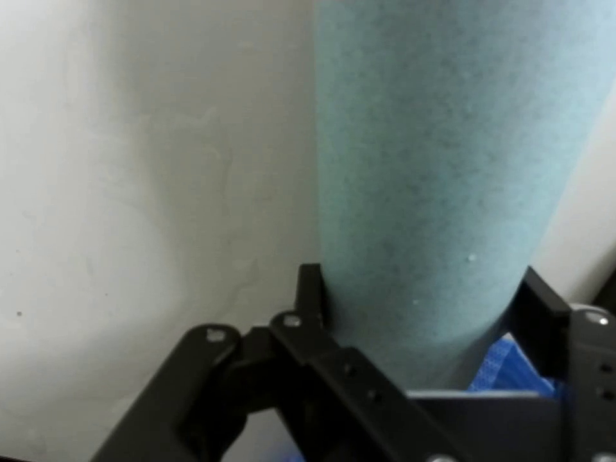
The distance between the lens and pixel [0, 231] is 17 centimeters.
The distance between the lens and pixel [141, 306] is 18 centimeters.
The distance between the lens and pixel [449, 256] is 11 centimeters.
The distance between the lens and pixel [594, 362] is 9 centimeters.
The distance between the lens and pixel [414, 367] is 14 centimeters.
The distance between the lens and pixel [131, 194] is 17 centimeters.
